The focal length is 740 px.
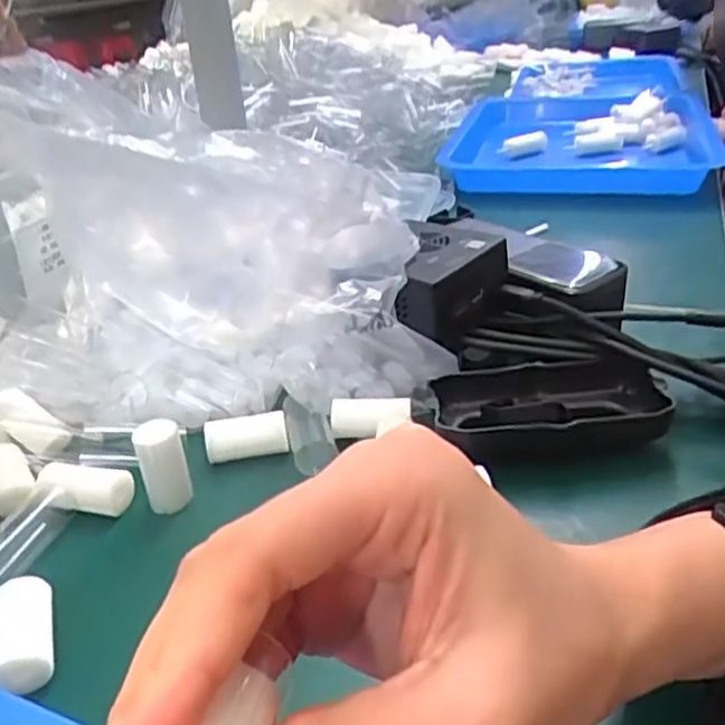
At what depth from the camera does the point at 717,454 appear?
354 mm

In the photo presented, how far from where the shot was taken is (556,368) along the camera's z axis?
38.1cm

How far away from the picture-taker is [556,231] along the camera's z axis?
1.949ft

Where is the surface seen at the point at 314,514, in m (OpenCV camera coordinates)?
(-0.009, 0.028, 0.136)

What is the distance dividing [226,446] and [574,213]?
41.9 cm

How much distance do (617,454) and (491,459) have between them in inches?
2.34

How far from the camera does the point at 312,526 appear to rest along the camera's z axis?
0.13 meters

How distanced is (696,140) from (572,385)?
1.956 feet

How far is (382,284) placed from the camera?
341 millimetres

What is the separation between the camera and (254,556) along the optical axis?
12.9 cm

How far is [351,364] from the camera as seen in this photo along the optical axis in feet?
1.31

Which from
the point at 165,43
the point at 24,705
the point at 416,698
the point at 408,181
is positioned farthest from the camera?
the point at 165,43

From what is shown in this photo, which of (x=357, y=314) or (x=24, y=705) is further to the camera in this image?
(x=357, y=314)

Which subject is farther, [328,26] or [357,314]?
[328,26]

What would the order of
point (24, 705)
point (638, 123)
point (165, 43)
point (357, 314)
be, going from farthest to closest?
point (165, 43), point (638, 123), point (357, 314), point (24, 705)

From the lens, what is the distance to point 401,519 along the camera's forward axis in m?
0.14

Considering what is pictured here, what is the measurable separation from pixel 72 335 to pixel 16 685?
0.22 meters

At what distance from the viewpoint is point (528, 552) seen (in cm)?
16.0

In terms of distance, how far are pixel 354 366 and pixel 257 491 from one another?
0.09 meters

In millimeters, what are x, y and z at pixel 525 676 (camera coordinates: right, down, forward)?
(31, 60, 140)

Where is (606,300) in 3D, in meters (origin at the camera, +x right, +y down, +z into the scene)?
(0.139, -0.035, 0.417)

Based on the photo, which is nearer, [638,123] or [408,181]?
[408,181]

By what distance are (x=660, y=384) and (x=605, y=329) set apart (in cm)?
3.9
